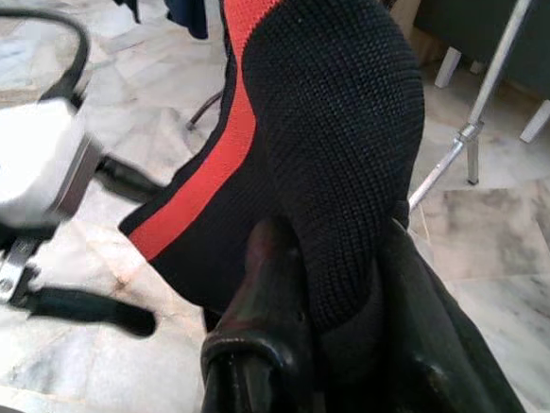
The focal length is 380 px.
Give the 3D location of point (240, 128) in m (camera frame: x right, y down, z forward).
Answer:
(-0.010, -0.022, 0.107)

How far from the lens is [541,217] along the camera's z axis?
1.157 meters

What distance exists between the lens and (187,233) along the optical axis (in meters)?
0.133

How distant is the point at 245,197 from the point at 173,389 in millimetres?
825

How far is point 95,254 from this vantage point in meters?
1.000

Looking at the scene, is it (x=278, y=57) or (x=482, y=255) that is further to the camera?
(x=482, y=255)

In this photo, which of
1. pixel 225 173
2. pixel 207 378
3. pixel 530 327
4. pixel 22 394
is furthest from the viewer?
pixel 530 327

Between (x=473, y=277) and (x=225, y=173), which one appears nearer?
(x=225, y=173)

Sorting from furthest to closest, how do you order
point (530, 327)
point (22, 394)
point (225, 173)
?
point (530, 327) → point (22, 394) → point (225, 173)

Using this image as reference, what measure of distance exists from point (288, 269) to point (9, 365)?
0.998 m

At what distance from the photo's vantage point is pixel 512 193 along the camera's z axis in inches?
47.89

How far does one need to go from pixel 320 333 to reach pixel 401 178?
0.093 feet

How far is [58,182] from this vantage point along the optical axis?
0.498 ft

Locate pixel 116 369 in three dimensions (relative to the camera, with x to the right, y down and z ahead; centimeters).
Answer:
(-34.4, 35.4, 82.3)

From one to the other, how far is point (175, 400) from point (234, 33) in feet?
2.861

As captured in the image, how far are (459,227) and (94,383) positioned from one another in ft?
3.330

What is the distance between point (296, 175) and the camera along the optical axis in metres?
0.063

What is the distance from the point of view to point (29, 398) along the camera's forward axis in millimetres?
773

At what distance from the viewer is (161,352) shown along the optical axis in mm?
856

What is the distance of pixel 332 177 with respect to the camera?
0.199ft

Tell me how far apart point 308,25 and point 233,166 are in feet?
0.186

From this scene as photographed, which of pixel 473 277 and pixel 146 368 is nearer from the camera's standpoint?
pixel 146 368

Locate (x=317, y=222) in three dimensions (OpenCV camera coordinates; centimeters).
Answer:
(0.7, 0.3, 6.2)
